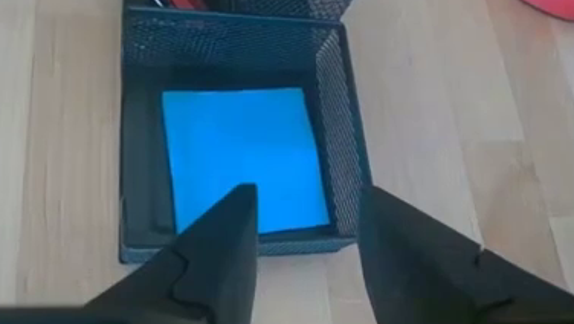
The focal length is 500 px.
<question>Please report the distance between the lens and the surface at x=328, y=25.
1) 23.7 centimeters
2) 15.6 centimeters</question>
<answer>1</answer>
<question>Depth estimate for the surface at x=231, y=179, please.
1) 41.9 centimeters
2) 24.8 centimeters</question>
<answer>2</answer>
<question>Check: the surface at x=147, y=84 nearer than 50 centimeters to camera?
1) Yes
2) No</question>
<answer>1</answer>
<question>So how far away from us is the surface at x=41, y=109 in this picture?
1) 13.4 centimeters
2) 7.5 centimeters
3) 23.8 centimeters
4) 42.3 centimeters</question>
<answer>3</answer>
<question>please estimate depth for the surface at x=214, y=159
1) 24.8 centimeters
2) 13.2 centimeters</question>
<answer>1</answer>
